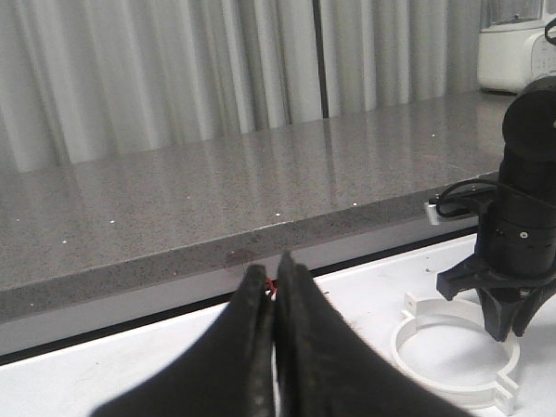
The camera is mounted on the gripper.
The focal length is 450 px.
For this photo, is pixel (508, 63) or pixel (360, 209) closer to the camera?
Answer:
pixel (360, 209)
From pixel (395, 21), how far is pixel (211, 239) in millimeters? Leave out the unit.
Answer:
975
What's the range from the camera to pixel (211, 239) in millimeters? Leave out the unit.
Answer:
599
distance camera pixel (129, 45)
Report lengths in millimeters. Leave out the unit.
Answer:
1071
